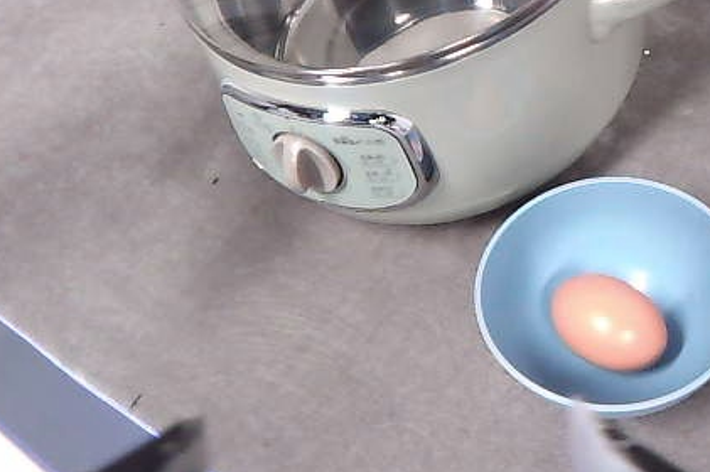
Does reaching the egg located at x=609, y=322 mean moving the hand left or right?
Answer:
right
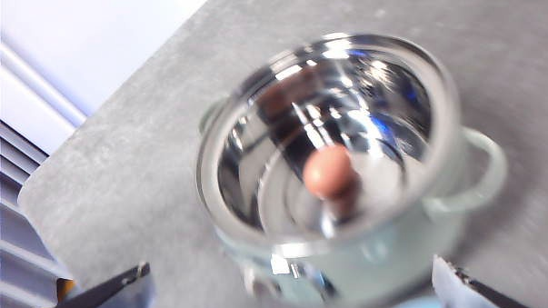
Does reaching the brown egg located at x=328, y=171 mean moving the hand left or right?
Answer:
right
